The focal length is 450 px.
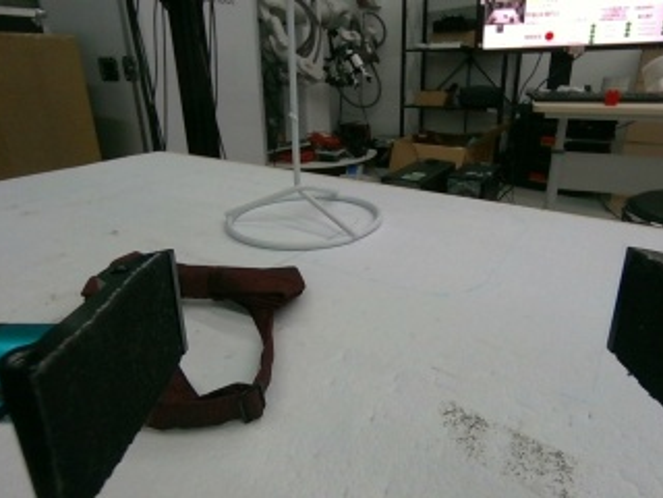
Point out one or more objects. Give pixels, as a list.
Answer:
- bow tie (222, 312)

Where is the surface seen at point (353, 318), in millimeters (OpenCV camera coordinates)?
(13, 39, 253)

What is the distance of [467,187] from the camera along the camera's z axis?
182.8 cm

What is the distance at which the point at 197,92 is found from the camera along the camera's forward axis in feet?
5.381

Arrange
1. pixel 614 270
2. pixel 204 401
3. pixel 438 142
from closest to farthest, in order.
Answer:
pixel 204 401, pixel 614 270, pixel 438 142

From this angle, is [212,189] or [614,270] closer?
[614,270]

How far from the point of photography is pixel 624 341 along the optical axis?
8.7 centimetres

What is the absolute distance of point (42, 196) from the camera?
507 mm

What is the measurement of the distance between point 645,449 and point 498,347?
0.243 ft

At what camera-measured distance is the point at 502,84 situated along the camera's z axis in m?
2.999

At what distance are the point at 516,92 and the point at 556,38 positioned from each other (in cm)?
156.8

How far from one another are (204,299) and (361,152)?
3313 millimetres

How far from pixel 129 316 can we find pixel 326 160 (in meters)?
3.240

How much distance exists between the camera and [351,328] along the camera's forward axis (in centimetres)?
24.4

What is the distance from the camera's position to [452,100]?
319.4cm

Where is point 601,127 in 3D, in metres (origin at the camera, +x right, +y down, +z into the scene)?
(1.427, -0.639, 2.309)

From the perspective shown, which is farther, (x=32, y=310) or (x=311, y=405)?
(x=32, y=310)

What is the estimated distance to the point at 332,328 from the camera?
0.245 meters
